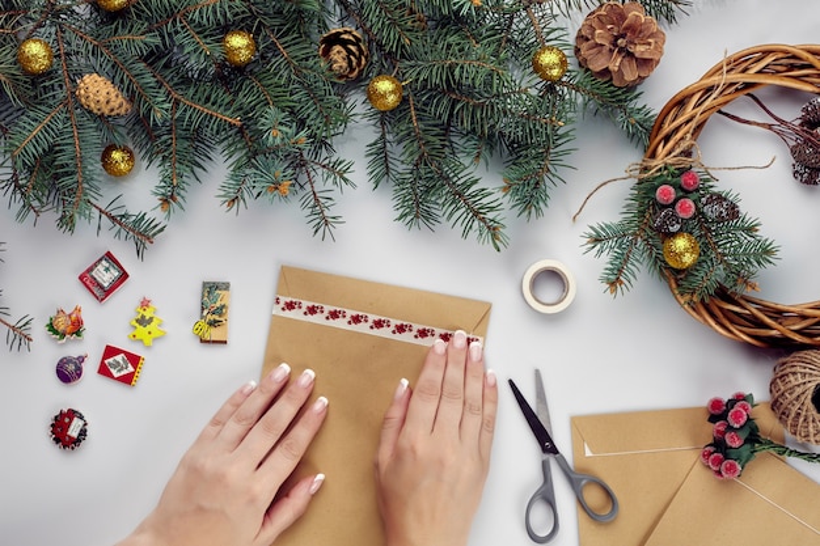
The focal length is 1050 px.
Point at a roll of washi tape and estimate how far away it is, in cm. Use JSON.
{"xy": [532, 280], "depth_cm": 81.3}
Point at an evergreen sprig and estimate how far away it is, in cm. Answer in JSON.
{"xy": [706, 227], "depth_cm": 74.5}
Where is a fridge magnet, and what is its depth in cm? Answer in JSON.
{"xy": [214, 313], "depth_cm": 83.3}
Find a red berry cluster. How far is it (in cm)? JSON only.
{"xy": [731, 435], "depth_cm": 77.1}
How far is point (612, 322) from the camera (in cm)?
81.7
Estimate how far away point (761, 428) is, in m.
0.804
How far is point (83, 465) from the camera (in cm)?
84.3
